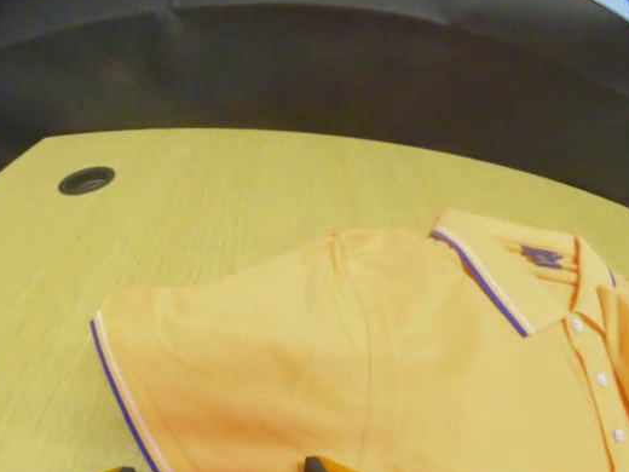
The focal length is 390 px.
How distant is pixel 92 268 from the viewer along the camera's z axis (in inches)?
8.75

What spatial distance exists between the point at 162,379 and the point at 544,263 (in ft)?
1.040

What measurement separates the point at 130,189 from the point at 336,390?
25.9 cm

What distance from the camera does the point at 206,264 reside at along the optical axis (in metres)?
0.240

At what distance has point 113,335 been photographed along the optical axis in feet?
0.557

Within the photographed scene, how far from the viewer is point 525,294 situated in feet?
0.834

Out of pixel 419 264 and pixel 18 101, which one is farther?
pixel 18 101

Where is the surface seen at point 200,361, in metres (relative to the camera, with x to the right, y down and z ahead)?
(-0.055, 0.069, 0.173)

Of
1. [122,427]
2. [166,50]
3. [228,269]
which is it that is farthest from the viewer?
[166,50]

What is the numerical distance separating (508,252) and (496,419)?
170mm

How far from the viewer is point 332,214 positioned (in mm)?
311

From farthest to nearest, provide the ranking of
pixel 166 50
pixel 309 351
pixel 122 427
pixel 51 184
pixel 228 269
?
pixel 166 50
pixel 51 184
pixel 228 269
pixel 309 351
pixel 122 427

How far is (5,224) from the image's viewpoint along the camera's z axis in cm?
25.1

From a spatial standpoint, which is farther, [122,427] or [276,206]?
[276,206]

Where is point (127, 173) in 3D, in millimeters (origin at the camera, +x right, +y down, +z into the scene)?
(-173, -74, 336)

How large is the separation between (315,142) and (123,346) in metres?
0.348

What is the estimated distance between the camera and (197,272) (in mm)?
232

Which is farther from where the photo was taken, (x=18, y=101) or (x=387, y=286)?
(x=18, y=101)

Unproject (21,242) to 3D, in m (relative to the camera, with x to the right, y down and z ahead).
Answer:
(-0.219, -0.005, 0.234)

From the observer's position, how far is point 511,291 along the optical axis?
0.254 m

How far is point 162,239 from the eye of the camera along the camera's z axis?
0.256m

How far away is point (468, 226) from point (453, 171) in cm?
15.3

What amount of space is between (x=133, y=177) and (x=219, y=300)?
196 millimetres
